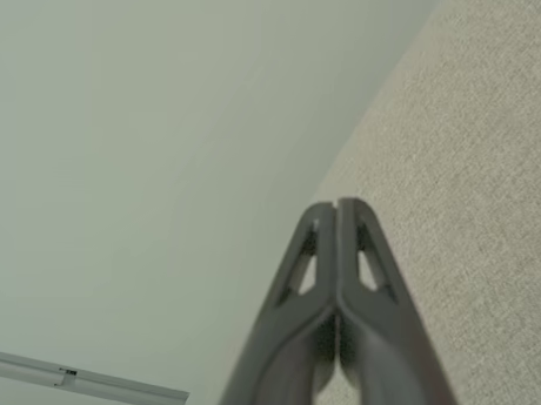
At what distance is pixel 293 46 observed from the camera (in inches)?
30.20

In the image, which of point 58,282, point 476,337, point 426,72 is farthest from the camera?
point 58,282

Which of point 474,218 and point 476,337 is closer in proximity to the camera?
point 476,337

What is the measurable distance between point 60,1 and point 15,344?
2.388 ft

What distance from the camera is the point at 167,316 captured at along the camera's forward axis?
3.689 ft

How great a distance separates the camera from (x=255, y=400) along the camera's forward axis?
69 mm

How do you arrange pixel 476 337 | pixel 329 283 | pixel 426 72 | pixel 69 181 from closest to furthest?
pixel 329 283, pixel 476 337, pixel 426 72, pixel 69 181

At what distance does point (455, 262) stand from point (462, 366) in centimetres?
4.8

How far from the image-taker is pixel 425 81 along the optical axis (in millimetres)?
366

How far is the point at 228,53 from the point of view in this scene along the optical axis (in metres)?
0.777

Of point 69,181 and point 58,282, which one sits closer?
point 69,181

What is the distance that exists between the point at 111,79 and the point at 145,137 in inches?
4.01

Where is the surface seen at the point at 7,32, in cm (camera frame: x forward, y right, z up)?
(76.3, -33.8, 22.1)

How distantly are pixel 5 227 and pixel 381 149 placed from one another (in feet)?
2.553

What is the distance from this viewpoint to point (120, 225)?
977mm

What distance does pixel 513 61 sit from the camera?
27.3cm

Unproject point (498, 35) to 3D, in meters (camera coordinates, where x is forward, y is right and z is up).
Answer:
(0.295, 0.122, 0.089)

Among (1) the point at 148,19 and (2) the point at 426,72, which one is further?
(1) the point at 148,19

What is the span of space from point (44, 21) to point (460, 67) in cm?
60.5

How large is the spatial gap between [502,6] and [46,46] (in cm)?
63.9

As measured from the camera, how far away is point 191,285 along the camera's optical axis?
1.067 m

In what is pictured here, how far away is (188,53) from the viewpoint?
778 mm

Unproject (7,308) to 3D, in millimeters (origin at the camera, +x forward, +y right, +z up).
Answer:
(1110, -478, -193)
